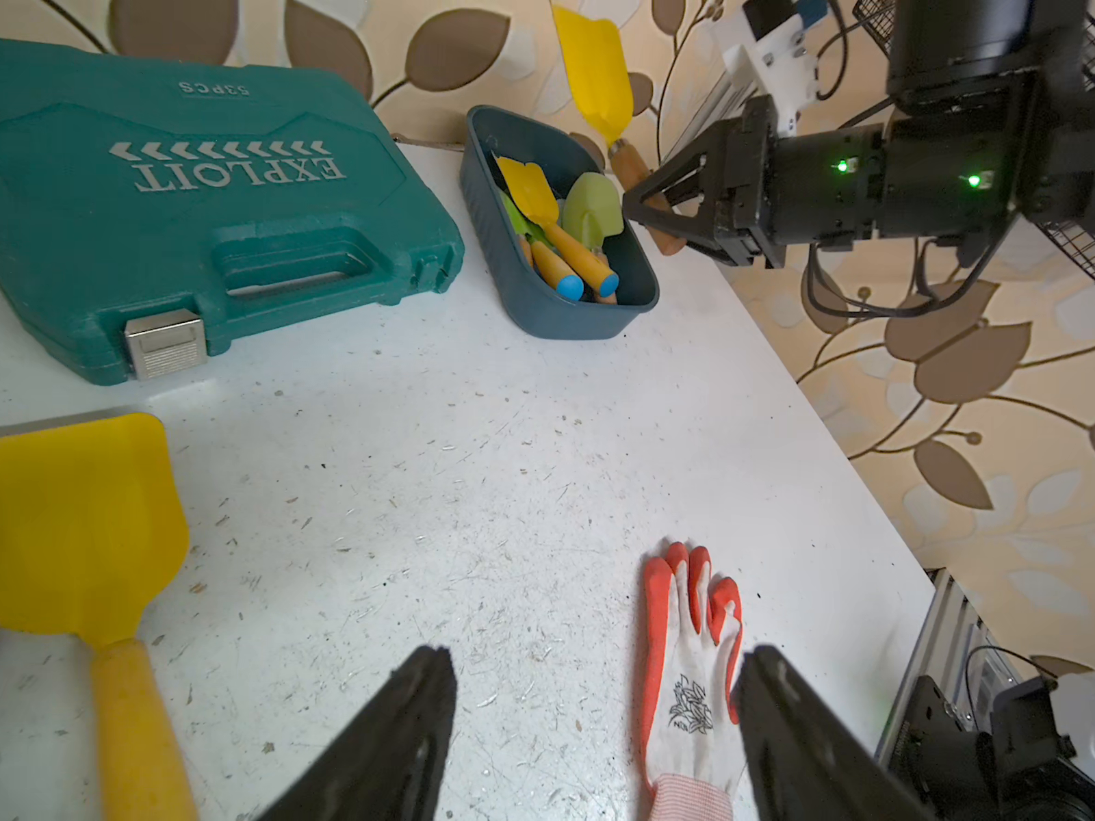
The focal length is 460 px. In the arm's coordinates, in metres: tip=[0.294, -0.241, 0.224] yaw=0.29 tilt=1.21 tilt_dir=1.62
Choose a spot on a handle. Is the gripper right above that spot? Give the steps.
Handle: pixel (141, 762)
Where the gripper would land: (384, 747)
Gap right in the picture ≈ -0.094 m
Gap up in the picture ≈ -0.007 m
Picture right, in the arm's axes = (cos(yaw), sin(yaw)) = (cos(0.29), sin(0.29)) = (0.958, 0.286)
Picture up, in the arm's axes = (-sin(yaw), cos(yaw)) = (-0.286, 0.958)
Move = gap right · picture right + gap up · picture up = -0.094 · (0.958, 0.286) + (-0.007) · (-0.286, 0.958) = (-0.088, -0.034) m
Target = tip + move = (0.294, -0.241) + (-0.088, -0.034) = (0.206, -0.275) m
Length of the move = √((-0.088)² + (-0.034)²) = 0.094 m
Lined up (within 0.02 m)? 0.094 ≥ 0.02, so no
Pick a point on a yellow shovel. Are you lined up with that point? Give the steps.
Yellow shovel: pixel (63, 514)
Where the gripper would land: (384, 747)
Gap right in the picture ≈ -0.165 m
Gap up in the picture ≈ 0.077 m
Picture right, in the arm's axes = (cos(yaw), sin(yaw)) = (cos(0.29), sin(0.29)) = (0.958, 0.286)
Picture up, in the arm's axes = (-sin(yaw), cos(yaw)) = (-0.286, 0.958)
Move = gap right · picture right + gap up · picture up = -0.165 · (0.958, 0.286) + 0.077 · (-0.286, 0.958) = (-0.180, 0.027) m
Target = tip + move = (0.294, -0.241) + (-0.180, 0.027) = (0.114, -0.214) m
Length of the move = √((-0.180)² + 0.027²) = 0.182 m
Lined up (within 0.02 m)? 0.182 ≥ 0.02, so no
